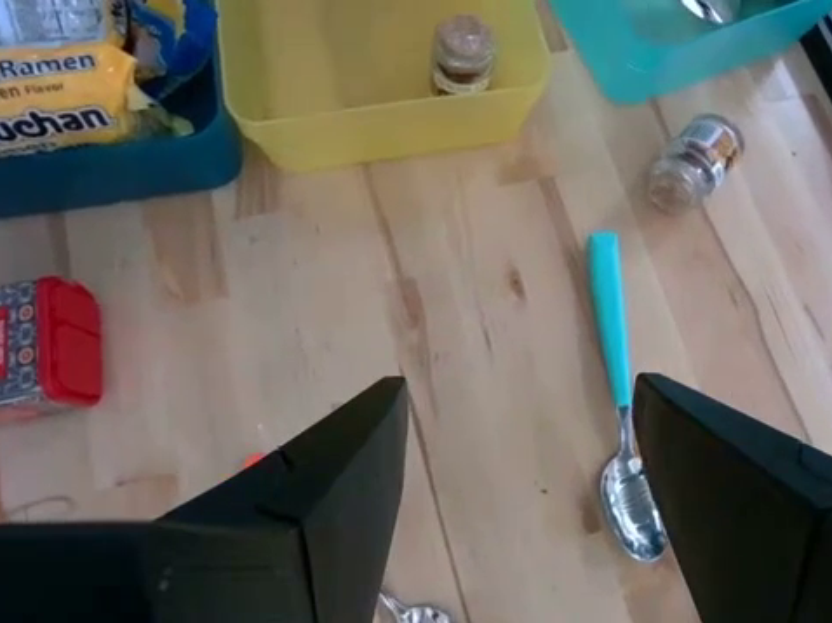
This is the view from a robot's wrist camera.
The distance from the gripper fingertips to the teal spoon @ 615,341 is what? ~24.5 centimetres
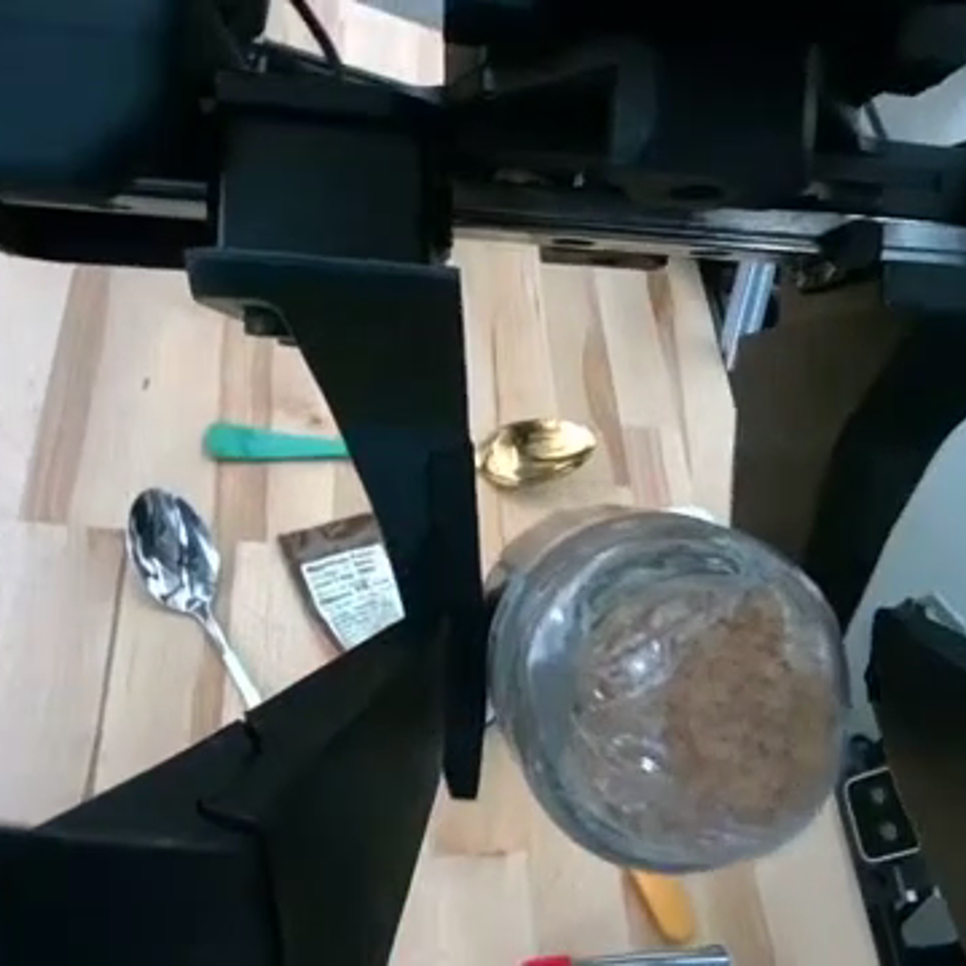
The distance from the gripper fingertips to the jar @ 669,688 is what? ~2.1 centimetres
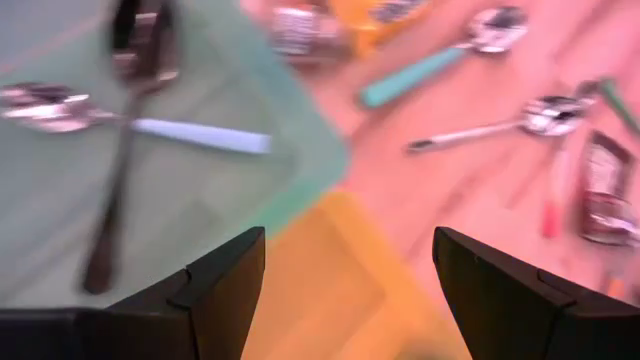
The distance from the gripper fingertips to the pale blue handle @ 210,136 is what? ~16.1 centimetres
